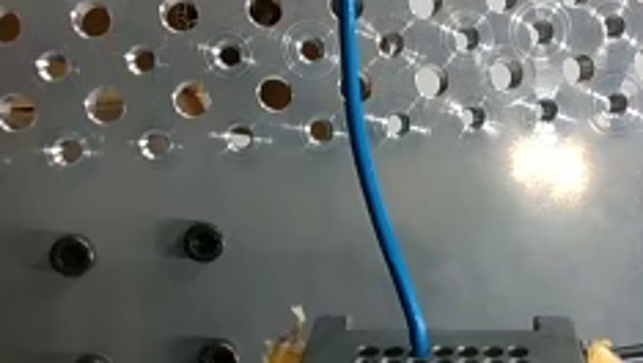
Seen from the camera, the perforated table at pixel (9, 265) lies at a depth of 0.210 meters.
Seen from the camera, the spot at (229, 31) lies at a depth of 0.211 meters.
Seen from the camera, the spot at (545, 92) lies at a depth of 0.217 meters.
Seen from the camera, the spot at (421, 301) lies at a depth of 0.218 meters.
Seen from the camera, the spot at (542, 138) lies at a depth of 0.218 meters.
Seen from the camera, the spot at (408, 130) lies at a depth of 0.215 meters.
